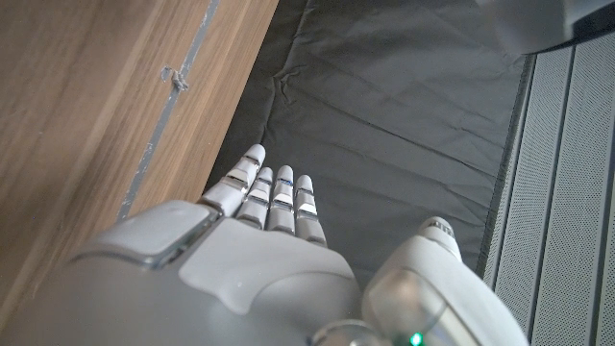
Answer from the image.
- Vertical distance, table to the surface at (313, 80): 15.5 cm
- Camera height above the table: 15.2 cm
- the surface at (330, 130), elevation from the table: 24.2 cm
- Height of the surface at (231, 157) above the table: 2.9 cm
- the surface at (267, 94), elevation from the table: 5.8 cm
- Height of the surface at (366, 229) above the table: 42.4 cm
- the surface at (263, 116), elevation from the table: 6.5 cm
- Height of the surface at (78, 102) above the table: 0.0 cm
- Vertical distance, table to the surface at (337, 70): 20.9 cm
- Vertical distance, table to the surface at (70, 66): 0.0 cm
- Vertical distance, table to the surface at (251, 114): 3.6 cm
